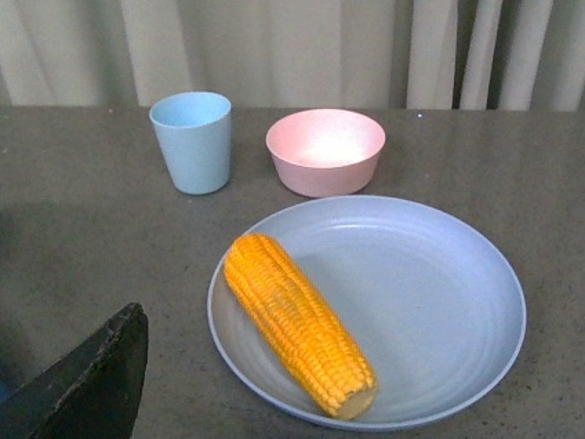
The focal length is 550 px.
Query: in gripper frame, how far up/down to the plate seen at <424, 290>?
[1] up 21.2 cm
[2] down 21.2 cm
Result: 2
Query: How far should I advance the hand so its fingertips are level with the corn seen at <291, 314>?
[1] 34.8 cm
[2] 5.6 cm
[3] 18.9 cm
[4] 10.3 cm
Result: 3
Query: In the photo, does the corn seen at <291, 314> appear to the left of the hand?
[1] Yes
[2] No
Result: 1
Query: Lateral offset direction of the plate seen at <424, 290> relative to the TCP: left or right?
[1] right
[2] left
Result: 1
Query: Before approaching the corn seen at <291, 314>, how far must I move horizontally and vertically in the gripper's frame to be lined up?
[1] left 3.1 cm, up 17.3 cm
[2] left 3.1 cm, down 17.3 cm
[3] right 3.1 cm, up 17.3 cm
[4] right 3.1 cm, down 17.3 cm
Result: 2
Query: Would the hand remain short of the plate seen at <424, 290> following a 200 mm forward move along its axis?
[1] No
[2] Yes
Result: 2
